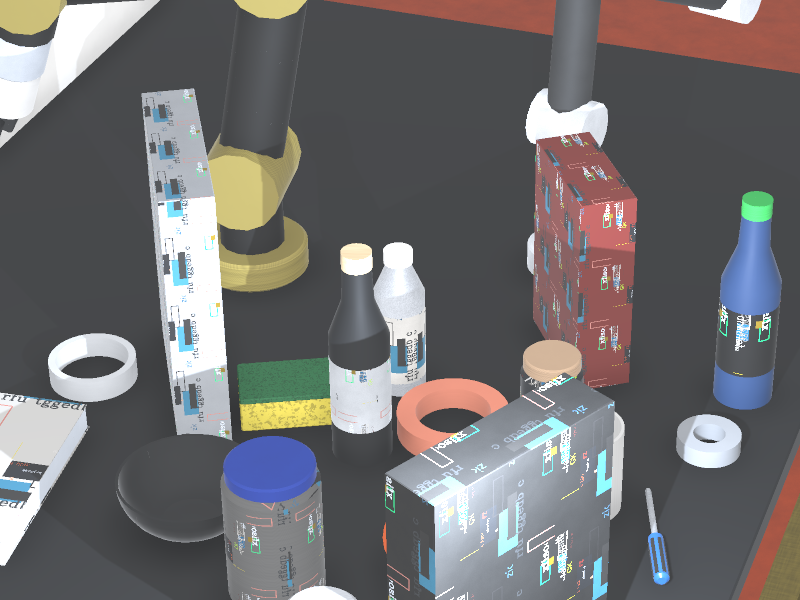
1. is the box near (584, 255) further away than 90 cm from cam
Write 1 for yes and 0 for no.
1
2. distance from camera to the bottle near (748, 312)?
224 cm.
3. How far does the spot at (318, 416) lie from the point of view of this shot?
228 cm.
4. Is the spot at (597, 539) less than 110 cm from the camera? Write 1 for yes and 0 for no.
0
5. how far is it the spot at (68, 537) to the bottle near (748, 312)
70 cm.
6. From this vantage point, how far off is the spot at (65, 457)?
224 cm.
